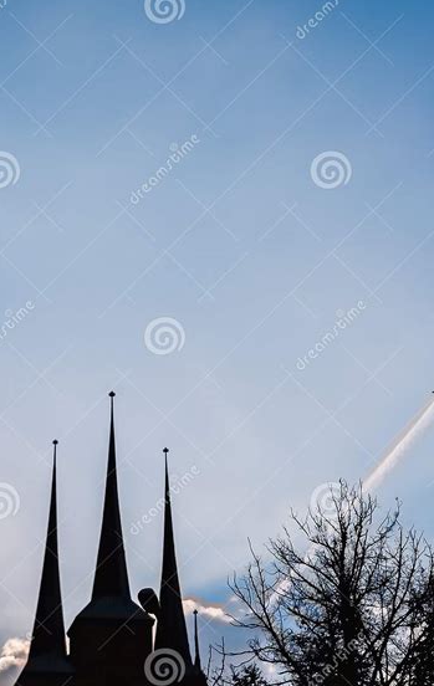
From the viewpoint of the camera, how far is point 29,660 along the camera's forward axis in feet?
169

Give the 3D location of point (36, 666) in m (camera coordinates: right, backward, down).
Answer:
(-7.47, -51.25, 13.42)

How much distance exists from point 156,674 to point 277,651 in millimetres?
29666

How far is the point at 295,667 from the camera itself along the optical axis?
77.4 ft

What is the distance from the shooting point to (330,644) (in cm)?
2388

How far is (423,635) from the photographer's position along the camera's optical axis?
23983 mm

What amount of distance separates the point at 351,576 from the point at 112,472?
1251 inches

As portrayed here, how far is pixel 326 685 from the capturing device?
918 inches

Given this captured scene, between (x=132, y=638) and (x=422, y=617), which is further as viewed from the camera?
(x=132, y=638)

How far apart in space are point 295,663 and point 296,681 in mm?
559

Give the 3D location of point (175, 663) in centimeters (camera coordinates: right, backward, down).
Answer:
(-174, -5239, 1355)

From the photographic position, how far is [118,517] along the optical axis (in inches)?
2161

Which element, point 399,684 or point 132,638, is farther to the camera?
point 132,638

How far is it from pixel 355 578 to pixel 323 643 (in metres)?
1.65

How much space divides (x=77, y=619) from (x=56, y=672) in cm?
250

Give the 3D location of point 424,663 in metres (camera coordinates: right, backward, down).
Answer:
(3.96, -23.66, 6.11)

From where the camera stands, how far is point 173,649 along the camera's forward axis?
52441 mm

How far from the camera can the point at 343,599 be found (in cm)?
2446

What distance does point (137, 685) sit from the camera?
2047 inches

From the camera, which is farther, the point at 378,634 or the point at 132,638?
the point at 132,638

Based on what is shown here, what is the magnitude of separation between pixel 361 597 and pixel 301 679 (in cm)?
213
